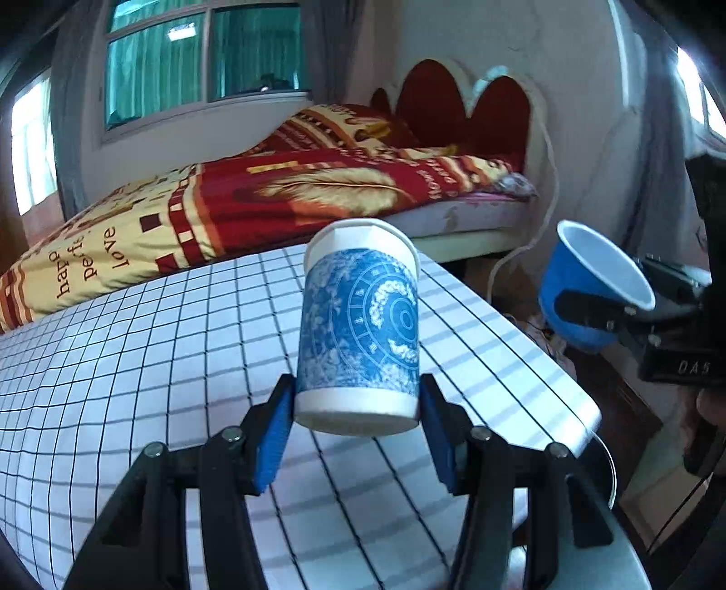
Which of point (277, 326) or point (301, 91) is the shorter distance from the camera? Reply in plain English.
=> The closer one is point (277, 326).
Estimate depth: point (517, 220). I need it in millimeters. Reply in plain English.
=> Roughly 863 millimeters from the viewpoint.
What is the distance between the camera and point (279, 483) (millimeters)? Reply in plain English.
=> Its depth is about 173 millimeters.
